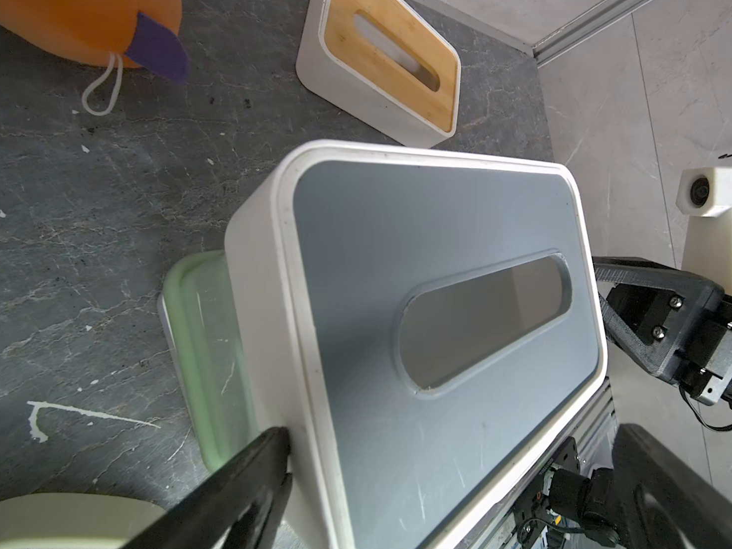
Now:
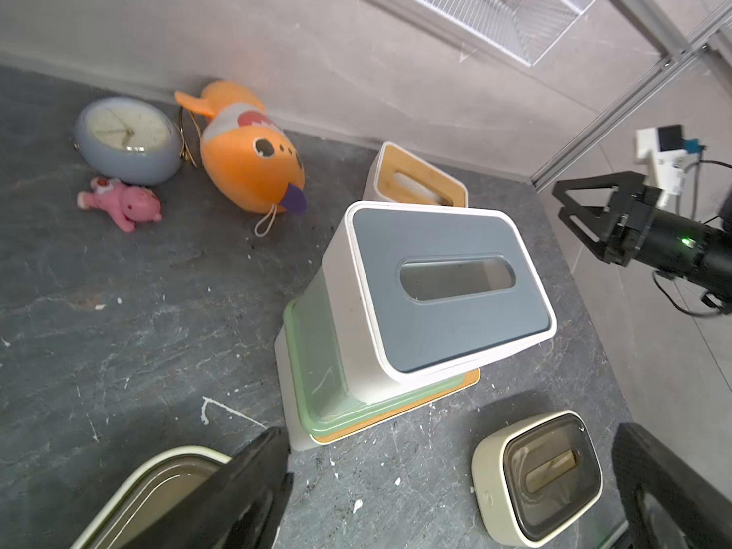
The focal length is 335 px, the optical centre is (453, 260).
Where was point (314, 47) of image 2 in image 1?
out of view
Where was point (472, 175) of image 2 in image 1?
[463, 31]
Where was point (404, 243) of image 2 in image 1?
[392, 273]
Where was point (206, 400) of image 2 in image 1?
[36, 406]
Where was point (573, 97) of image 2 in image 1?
out of view
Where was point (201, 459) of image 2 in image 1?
out of view
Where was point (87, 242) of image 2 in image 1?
out of view
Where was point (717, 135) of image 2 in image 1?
out of view
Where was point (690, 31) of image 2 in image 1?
out of view
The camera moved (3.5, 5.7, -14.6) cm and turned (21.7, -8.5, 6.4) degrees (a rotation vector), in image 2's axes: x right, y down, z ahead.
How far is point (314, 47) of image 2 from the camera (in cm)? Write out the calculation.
Same point in image 1: out of view, so can't triangulate
Estimated depth ≈ 49.4 cm
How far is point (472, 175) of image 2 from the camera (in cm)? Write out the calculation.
Same point in image 1: (463, 31)
Lens distortion: small, but non-square pixels can throw off triangulation
Estimated depth ≈ 79.0 cm
